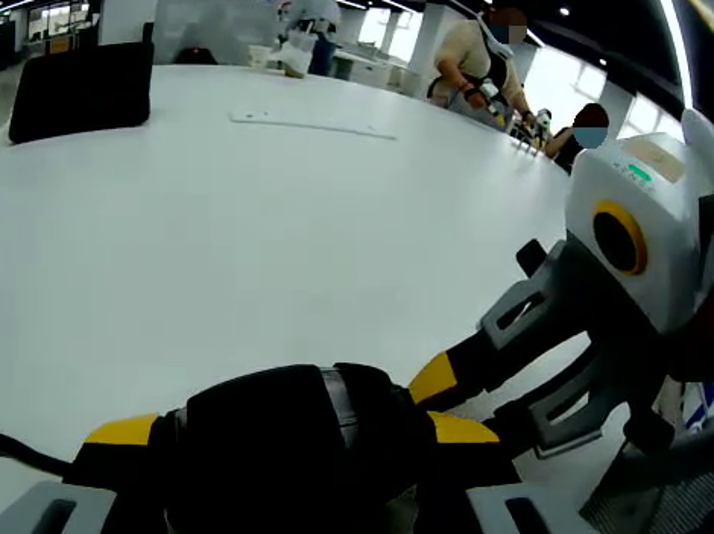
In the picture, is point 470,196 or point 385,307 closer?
point 385,307

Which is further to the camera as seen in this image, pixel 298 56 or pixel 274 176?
pixel 298 56

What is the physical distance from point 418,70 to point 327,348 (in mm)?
6188

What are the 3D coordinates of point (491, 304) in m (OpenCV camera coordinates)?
(0.127, 0.034, 0.282)

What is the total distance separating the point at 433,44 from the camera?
4.867 meters

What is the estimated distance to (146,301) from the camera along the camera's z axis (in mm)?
167

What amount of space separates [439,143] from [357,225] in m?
0.486

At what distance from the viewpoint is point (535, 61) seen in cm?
427.9

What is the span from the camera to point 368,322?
0.714 feet

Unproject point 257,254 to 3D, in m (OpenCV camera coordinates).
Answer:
(-0.074, -0.010, 0.231)

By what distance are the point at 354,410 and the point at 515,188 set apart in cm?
69.5

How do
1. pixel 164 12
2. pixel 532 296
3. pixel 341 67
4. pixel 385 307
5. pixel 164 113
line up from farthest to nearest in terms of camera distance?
1. pixel 341 67
2. pixel 164 12
3. pixel 164 113
4. pixel 385 307
5. pixel 532 296

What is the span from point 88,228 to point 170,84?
1.798 feet

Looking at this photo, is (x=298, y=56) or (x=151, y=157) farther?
(x=298, y=56)

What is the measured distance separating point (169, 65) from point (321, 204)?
833 mm

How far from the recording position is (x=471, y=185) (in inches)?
20.48

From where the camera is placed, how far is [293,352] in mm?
180

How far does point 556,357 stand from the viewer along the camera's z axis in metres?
0.260

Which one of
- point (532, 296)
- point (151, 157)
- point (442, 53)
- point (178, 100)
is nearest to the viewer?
point (532, 296)

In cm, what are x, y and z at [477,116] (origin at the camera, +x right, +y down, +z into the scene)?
(60.4, -71.0, 134.9)

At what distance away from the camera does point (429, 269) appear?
28.9 centimetres

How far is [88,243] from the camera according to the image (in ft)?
0.584

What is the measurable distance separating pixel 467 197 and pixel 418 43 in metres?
6.270
